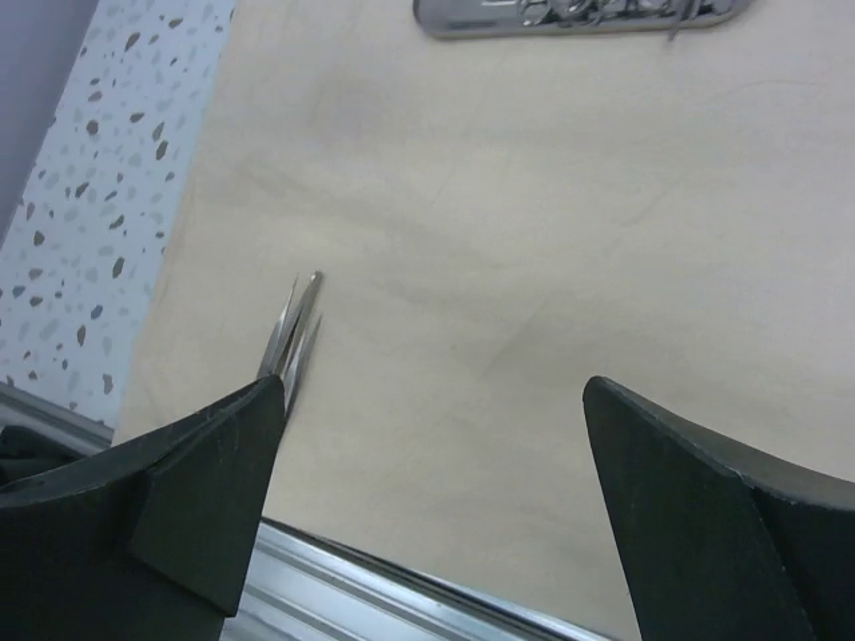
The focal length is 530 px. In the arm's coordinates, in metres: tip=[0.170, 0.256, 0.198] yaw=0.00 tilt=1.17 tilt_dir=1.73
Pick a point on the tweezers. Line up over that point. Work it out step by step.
Tweezers: at (289, 346)
Spot straight below the gripper: (546, 433)
Error right in the picture ≈ -0.186 m
Error up in the picture ≈ 0.069 m
Picture right, in the arm's axes = (cos(yaw), sin(yaw)) = (cos(0.00), sin(0.00)) = (1.000, 0.000)
Picture up, in the arm's axes = (-sin(yaw), cos(yaw)) = (0.000, 1.000)
Move = error right · picture right + error up · picture up = -0.186 · (1.000, 0.000) + 0.069 · (0.000, 1.000) = (-0.186, 0.069) m
New position = tip + move = (0.170, 0.256) + (-0.186, 0.069) = (-0.016, 0.325) m
Length of the move = √((-0.186)² + 0.069²) = 0.198 m
Already lined up (within 0.02 m)? 0.198 ≥ 0.02, so no
